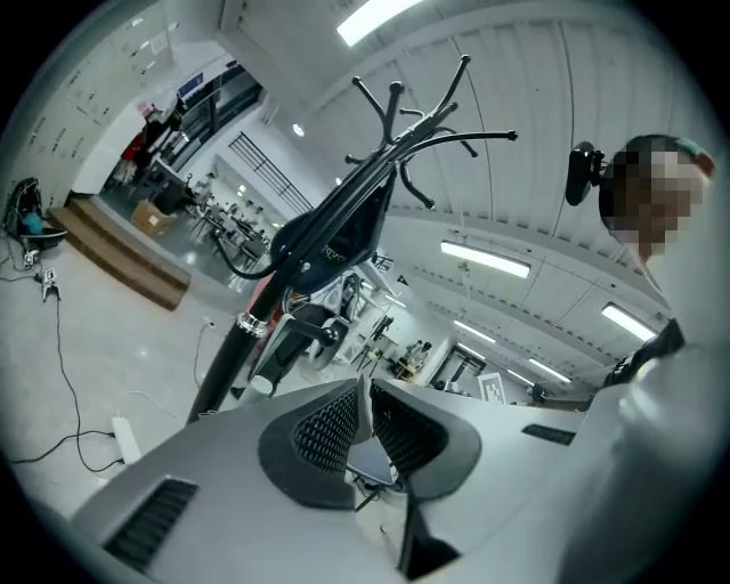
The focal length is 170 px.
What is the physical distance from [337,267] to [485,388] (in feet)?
0.945

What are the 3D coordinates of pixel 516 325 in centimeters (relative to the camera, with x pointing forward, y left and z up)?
(285.1, -313.9, -67.5)

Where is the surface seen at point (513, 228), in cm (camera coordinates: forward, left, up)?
(148.8, -165.7, 71.4)

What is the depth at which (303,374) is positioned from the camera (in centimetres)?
210.2

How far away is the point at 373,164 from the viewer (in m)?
0.260

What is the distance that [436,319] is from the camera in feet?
13.895

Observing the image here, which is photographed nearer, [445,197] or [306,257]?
[306,257]

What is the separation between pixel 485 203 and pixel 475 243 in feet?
2.084

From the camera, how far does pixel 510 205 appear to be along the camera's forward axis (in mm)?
1352

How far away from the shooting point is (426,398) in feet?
0.246

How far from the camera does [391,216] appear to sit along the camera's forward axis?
8.804 feet

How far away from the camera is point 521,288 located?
2.128m

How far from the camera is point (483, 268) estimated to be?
8.083 feet

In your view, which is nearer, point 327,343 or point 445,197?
point 327,343

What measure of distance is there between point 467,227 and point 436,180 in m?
0.673

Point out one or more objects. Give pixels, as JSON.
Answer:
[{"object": "umbrella", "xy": [341, 227]}]

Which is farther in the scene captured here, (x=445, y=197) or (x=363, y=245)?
(x=445, y=197)

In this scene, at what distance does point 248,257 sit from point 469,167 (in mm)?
3943
